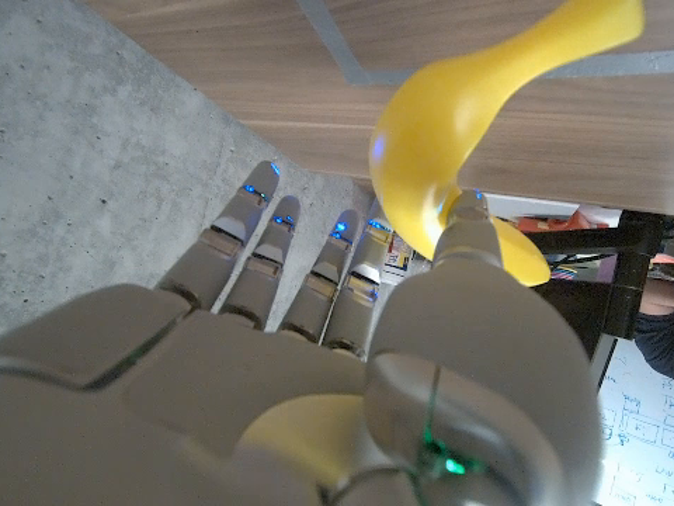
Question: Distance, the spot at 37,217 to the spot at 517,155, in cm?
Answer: 47.1

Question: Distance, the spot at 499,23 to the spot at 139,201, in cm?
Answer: 37.9

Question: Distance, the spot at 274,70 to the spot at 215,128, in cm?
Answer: 16.9

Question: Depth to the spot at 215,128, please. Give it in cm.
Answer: 43.7

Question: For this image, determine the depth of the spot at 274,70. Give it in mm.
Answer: 306

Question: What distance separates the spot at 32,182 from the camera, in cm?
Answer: 29.1

